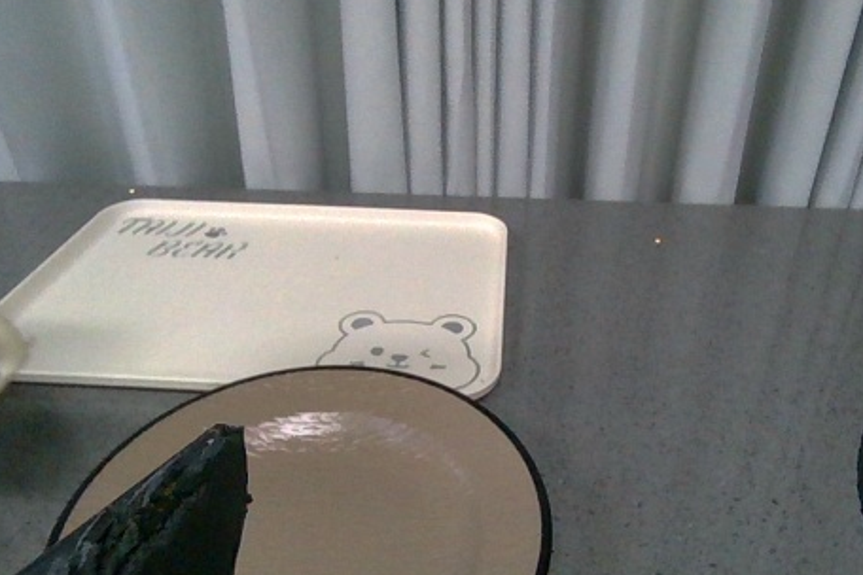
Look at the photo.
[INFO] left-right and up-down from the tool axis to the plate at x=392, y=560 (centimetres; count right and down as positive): (-4.8, 22.5)
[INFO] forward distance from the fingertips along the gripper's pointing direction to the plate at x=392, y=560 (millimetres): 168
